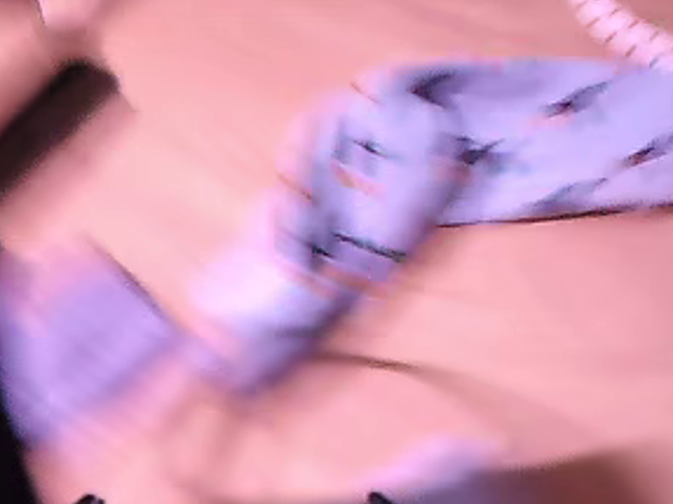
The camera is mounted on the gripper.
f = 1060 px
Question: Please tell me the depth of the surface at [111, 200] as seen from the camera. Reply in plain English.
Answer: By my estimate, the surface at [111, 200] is 54.3 cm from the camera.

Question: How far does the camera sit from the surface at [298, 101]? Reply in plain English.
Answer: From the lens, the surface at [298, 101] is about 55.1 cm away.

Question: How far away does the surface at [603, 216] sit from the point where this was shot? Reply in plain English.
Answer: In this image, the depth of the surface at [603, 216] is roughly 45.7 cm.

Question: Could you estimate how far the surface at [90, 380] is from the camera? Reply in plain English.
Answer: The surface at [90, 380] lies at roughly 45.7 cm from the camera.

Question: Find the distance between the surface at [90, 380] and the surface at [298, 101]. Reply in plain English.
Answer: Measured point to point, the surface at [90, 380] and the surface at [298, 101] are 18.6 cm apart.

